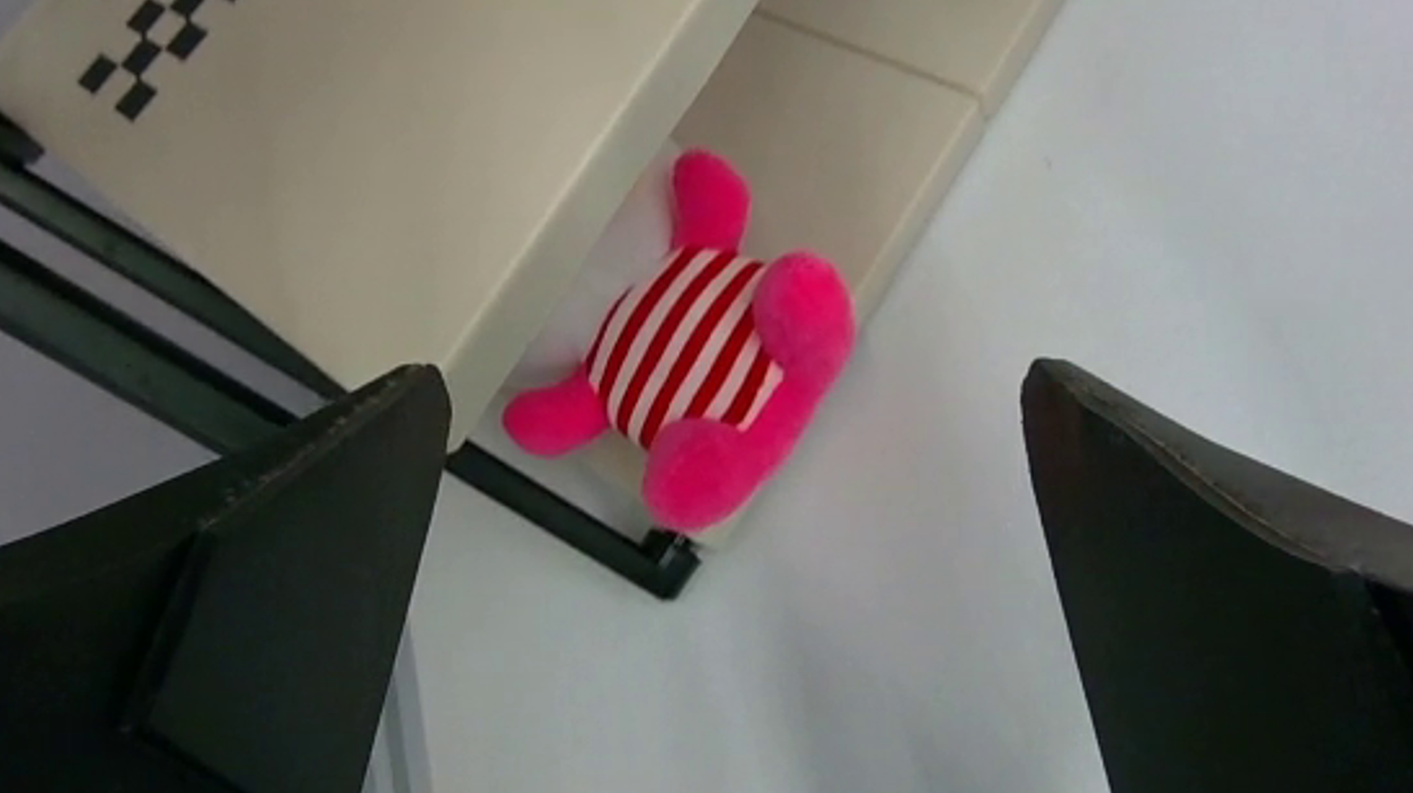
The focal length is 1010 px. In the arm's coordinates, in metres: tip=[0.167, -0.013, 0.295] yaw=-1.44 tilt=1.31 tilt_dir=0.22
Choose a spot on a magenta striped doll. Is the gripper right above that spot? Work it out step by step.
Magenta striped doll: at (691, 342)
Where the gripper would land: (972, 595)
Offset right in the image ≈ -0.083 m
Offset up in the image ≈ 0.083 m
Image right, in the arm's axes = (cos(yaw), sin(yaw)) = (cos(-1.44), sin(-1.44)) = (0.130, -0.991)
Image up, in the arm's axes = (-sin(yaw), cos(yaw)) = (0.991, 0.130)
Move = offset right · image right + offset up · image up = -0.083 · (0.130, -0.991) + 0.083 · (0.991, 0.130) = (0.071, 0.093) m
New position = tip + move = (0.167, -0.013) + (0.071, 0.093) = (0.238, 0.080) m
Length of the move = √(0.071² + 0.093²) = 0.117 m
Lined up (within 0.02 m)? 0.117 ≥ 0.02, so no
